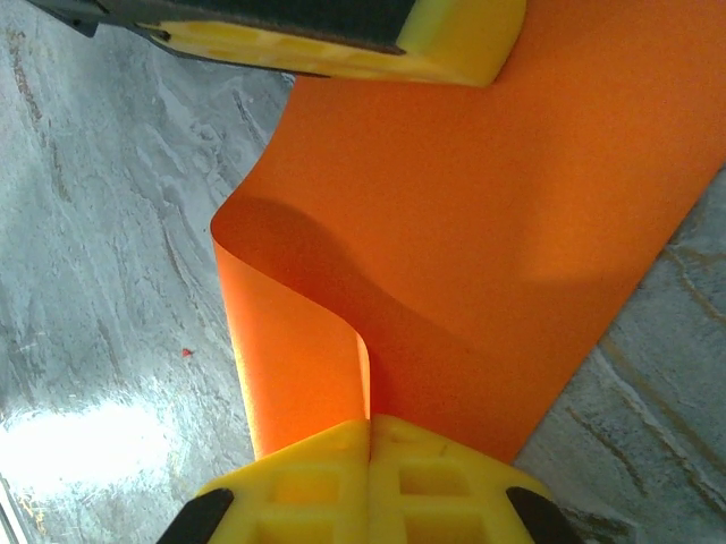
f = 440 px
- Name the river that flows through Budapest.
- The Danube flows through Budapest.
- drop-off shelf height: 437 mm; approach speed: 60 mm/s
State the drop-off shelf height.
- The drop-off shelf height is 437 mm.
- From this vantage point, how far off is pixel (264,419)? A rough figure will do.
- about 12 centimeters
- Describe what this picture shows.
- A yellow gripper at the bottom edge holds a folded-over part of an orange sheet on a grey marble-patterned surface, with another yellow and black gripper-like part at the top.
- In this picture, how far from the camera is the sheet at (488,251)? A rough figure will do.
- about 9 centimeters
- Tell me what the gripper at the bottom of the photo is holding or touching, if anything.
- The gripper is pinching the curled-over edge of an orange sheet that looks like paper.
